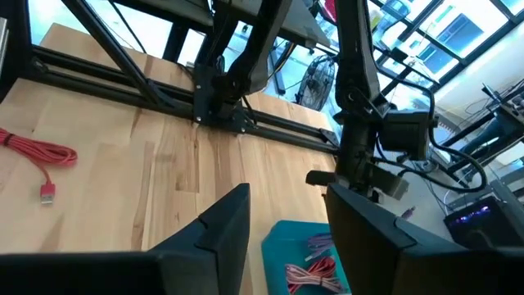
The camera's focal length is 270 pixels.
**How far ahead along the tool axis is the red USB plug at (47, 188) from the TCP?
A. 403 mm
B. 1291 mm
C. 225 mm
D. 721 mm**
C

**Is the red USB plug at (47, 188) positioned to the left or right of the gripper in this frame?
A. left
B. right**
A

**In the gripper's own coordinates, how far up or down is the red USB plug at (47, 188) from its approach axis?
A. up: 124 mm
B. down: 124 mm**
B

